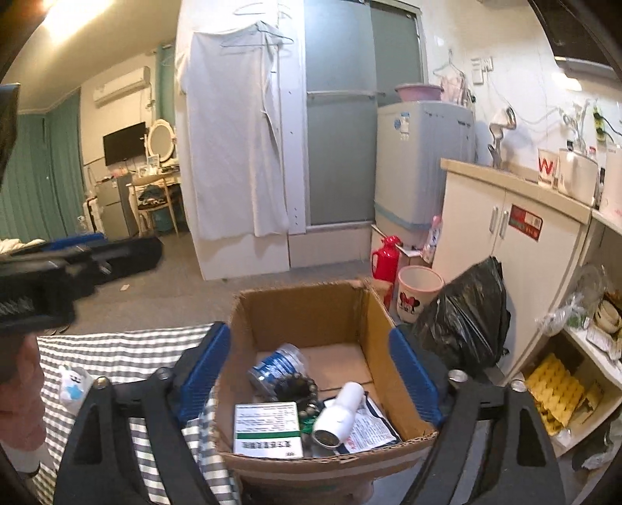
### How long would a straight line from the cabinet seen at (505, 233) to the blue-labelled jar seen at (274, 367) be?
~85.9 centimeters

### Where along the depth axis is the cabinet seen at (505, 233), counting from the camera?
Roughly 65.0 centimeters from the viewpoint.

### I'd like the distance from the camera to the white bottle seen at (338, 414).
About 23.8 centimeters.

### which is nearer, the black rubbish bag seen at (467, 315) or the spot at pixel (217, 248)
Closer: the black rubbish bag seen at (467, 315)

### Need the camera-distance difference: the white bin seen at (418, 293) minus the green-and-white medicine carton seen at (268, 429).
79.1 centimeters, approximately.

### Based on this photo, what's the distance between the printed pouch seen at (369, 427) and the black rubbish bag seen at (467, 315)?
Estimated: 67.8 centimeters.

### Estimate how far from the lens the checked tablecloth seen at (128, 357) is.
It's roughly 27.4 centimeters from the lens.

